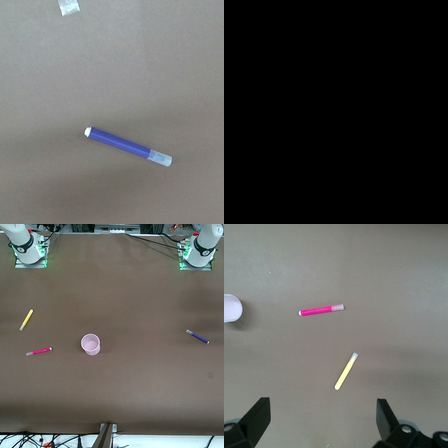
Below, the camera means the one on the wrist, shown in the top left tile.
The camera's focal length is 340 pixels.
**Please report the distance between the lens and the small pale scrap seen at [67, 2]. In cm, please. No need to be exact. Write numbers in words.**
Forty-five centimetres

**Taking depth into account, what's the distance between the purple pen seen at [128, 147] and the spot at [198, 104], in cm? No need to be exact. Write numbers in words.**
Twelve centimetres

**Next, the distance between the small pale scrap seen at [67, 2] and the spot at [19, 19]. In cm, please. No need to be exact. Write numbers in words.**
Seven centimetres

